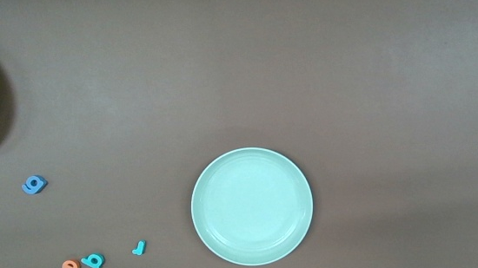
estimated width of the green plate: 7.8 inches
